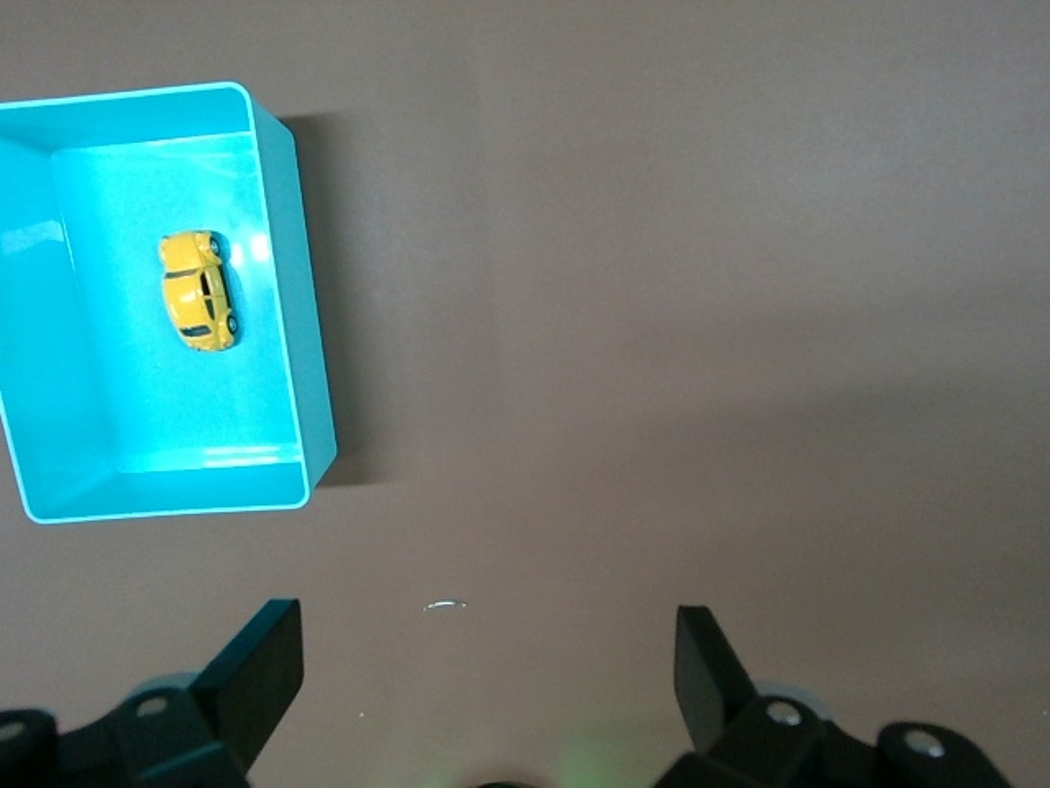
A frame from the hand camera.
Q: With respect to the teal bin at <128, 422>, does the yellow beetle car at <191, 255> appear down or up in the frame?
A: Up
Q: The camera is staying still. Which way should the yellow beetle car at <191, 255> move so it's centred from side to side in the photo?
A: Right
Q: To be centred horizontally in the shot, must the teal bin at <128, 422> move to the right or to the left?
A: Right
